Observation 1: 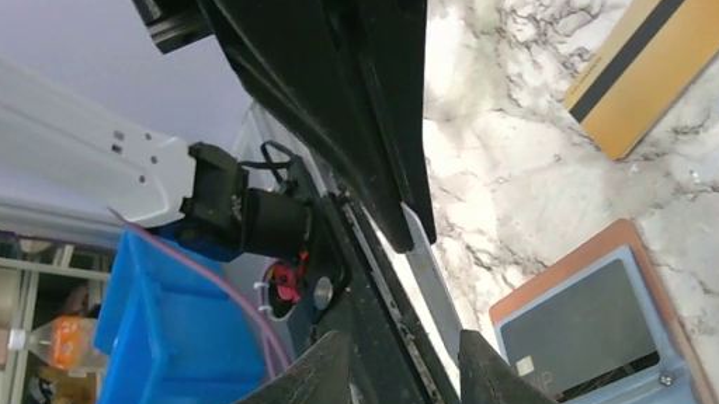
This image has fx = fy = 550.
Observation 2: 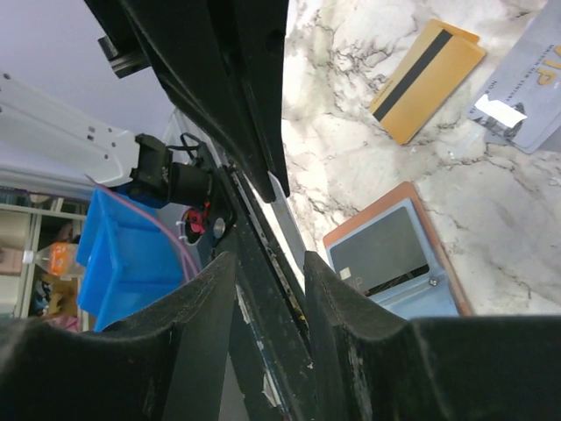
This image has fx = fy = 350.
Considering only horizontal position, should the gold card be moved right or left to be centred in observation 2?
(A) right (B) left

(B)

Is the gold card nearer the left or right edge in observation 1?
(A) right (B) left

(A)

